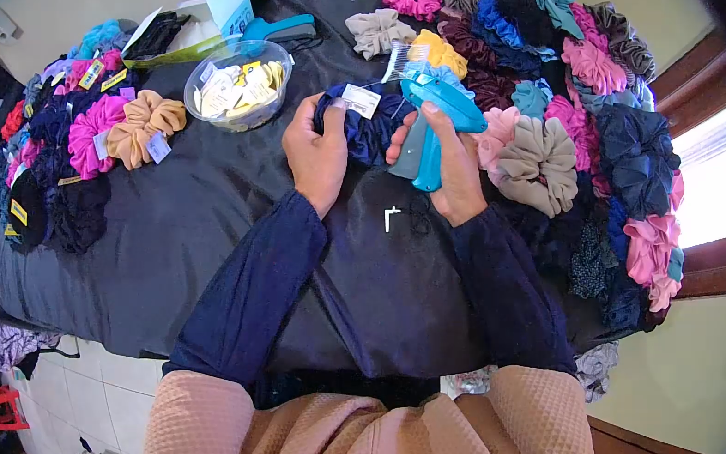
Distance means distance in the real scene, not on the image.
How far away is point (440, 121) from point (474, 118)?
1.67 inches

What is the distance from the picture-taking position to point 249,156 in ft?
1.099

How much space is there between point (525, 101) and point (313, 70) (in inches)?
12.13

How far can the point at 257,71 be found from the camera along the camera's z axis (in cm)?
32.7

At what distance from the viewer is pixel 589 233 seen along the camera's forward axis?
1.069 feet

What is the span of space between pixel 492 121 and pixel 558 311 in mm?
257

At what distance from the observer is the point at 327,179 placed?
27.4cm

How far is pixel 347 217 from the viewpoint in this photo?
0.331m

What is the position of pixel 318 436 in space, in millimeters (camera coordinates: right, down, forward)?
(-38, 187, 202)

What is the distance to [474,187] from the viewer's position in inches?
10.94

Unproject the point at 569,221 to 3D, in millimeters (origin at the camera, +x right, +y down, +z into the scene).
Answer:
(296, -15, 328)

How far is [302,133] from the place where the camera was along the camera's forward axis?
27.6 cm

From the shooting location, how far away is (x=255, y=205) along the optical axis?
318 millimetres

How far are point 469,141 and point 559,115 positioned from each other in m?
0.163

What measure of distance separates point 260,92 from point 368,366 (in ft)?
1.178

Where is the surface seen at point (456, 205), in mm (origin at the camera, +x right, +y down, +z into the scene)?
(100, -24, 294)

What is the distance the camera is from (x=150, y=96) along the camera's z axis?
30.8 centimetres
